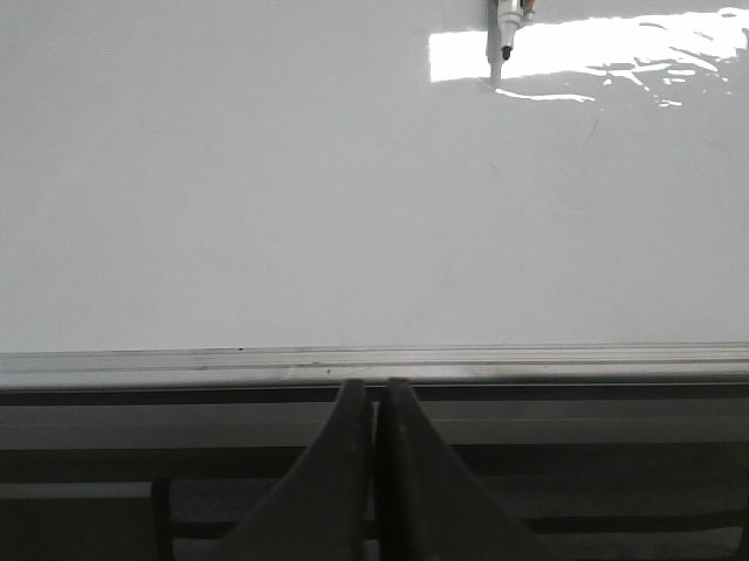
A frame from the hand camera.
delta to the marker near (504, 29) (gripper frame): right by 7.9 cm, up by 7.7 cm, forward by 26.1 cm
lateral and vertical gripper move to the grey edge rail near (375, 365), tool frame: right by 0.3 cm, down by 9.1 cm
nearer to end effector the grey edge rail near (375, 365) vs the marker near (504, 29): grey edge rail
